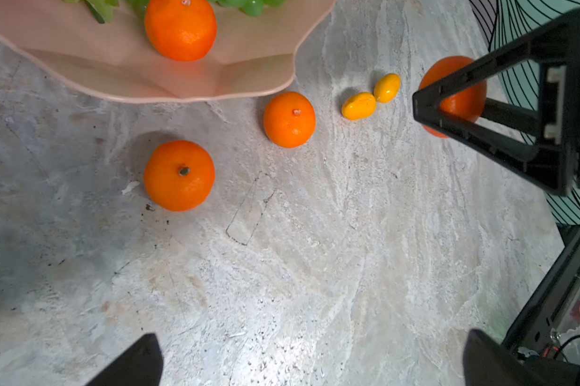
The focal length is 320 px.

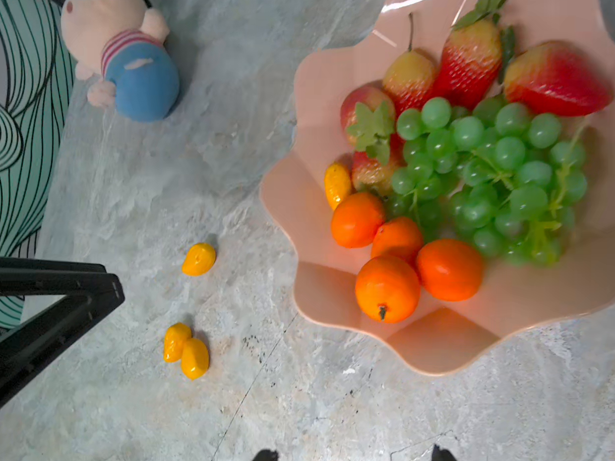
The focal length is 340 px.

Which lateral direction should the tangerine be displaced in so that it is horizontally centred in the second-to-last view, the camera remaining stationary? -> right
